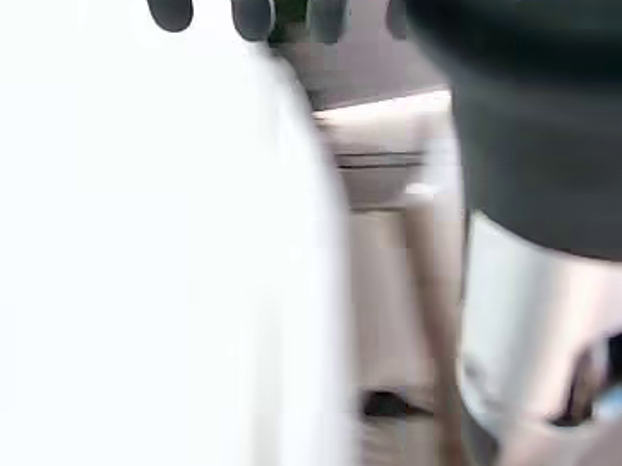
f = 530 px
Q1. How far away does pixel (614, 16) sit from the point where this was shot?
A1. Depth: 5.9 centimetres.

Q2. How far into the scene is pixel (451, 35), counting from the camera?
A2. I'd say 7.2 centimetres.

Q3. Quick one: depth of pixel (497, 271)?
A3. 11.1 centimetres from the camera.

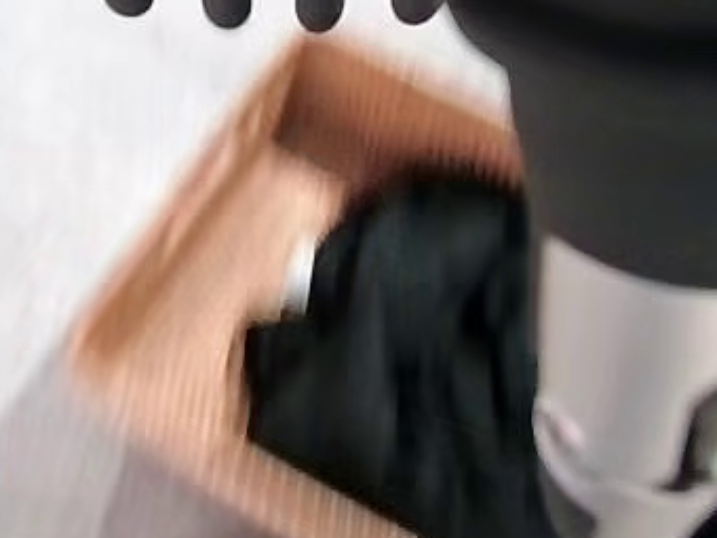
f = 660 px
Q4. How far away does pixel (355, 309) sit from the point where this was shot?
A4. Depth: 43.7 centimetres.

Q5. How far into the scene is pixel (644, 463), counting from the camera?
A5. I'd say 10.0 centimetres.

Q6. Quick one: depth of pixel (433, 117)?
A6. 47.9 centimetres from the camera.

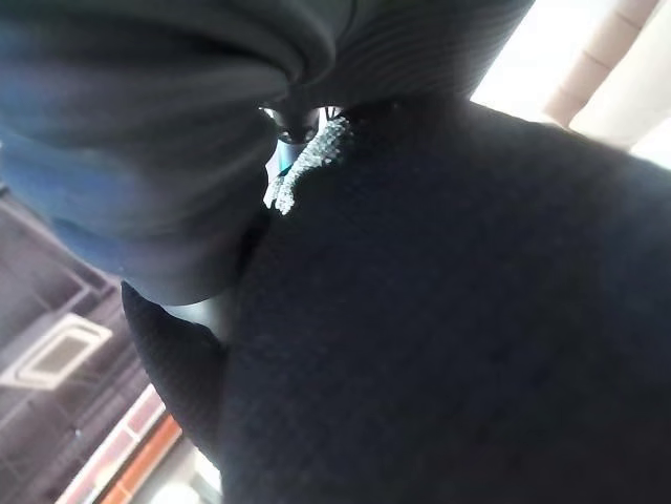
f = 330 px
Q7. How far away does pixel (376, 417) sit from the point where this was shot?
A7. Depth: 4.2 centimetres.

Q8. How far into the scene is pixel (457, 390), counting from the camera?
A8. I'd say 4.0 centimetres.

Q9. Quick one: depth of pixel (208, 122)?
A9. 4.2 centimetres from the camera.

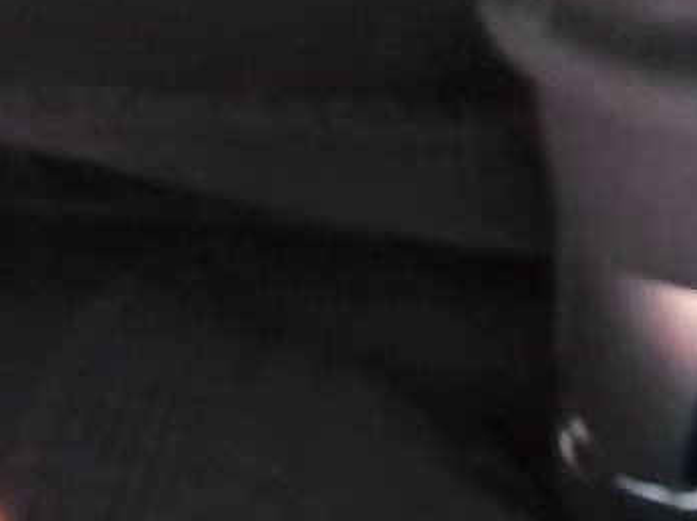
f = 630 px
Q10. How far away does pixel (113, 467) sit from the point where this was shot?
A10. Depth: 8.0 centimetres.

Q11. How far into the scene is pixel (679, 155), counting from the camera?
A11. I'd say 6.2 centimetres.

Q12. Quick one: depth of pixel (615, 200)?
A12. 6.7 centimetres from the camera.

